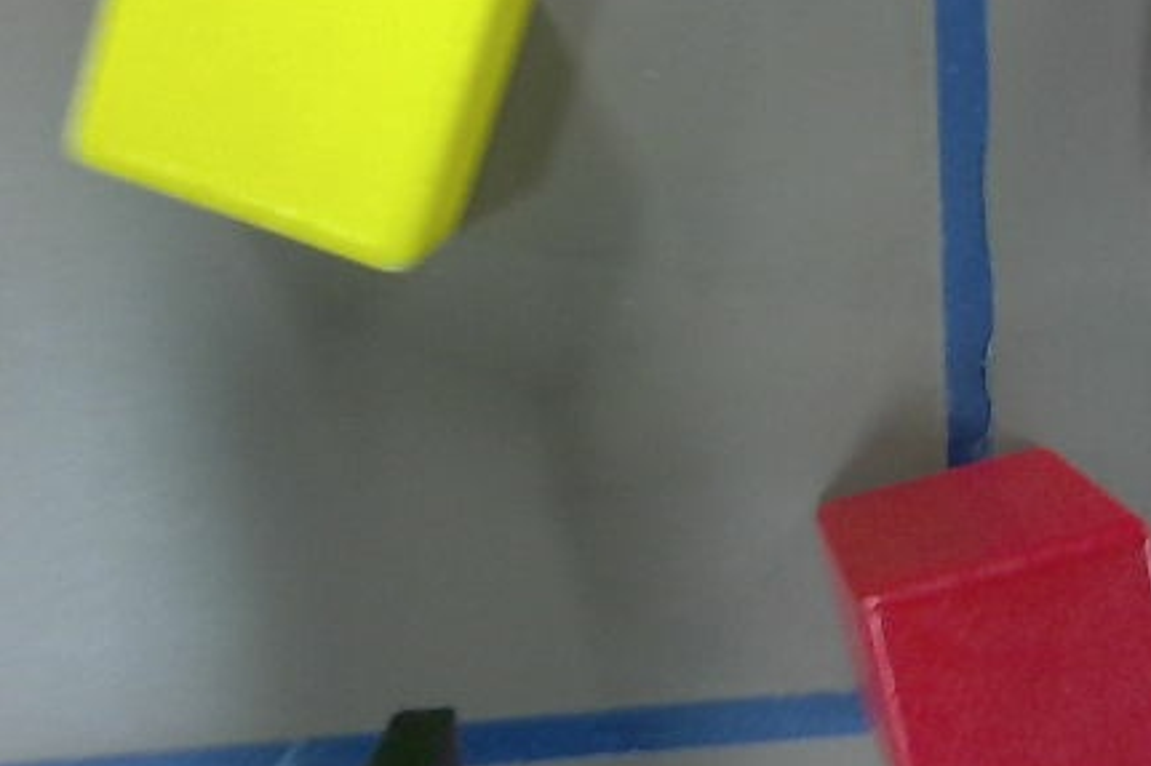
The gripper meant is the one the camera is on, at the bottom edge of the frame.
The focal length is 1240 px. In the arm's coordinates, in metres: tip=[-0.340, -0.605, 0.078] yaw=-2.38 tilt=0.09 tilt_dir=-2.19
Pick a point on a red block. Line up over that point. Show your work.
Red block: at (1005, 596)
Spot straight below the gripper: (759, 542)
Offset right in the image: about 0.034 m
Offset up in the image: about 0.005 m (measured in the arm's xy plane; from this camera angle, the point appears below the landing spot)
Image right, in the arm's axes = (cos(yaw), sin(yaw)) = (cos(-2.38), sin(-2.38)) = (-0.724, -0.690)
Image up, in the arm's axes = (-sin(yaw), cos(yaw)) = (0.690, -0.724)
Move = offset right * image right + offset up * image up = 0.034 * (-0.724, -0.690) + 0.005 * (0.690, -0.724) = (-0.021, -0.027) m
Target = tip + move = (-0.340, -0.605) + (-0.021, -0.027) = (-0.361, -0.632) m
Length of the move = sqrt((-0.021)^2 + (-0.027)^2) = 0.034 m
Lined up before moving (within 0.02 m)? 0.034 >= 0.02, so no
